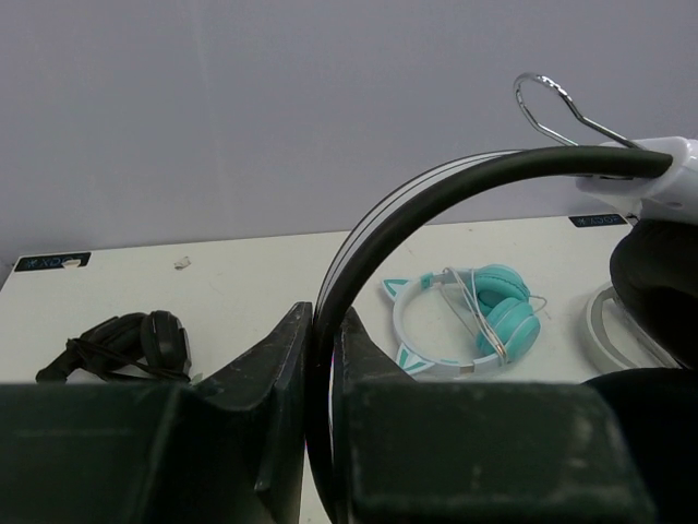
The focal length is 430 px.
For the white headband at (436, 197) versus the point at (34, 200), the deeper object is the point at (34, 200).
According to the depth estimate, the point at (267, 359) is 9.4 cm from the camera.
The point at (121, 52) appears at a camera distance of 52.3 cm.
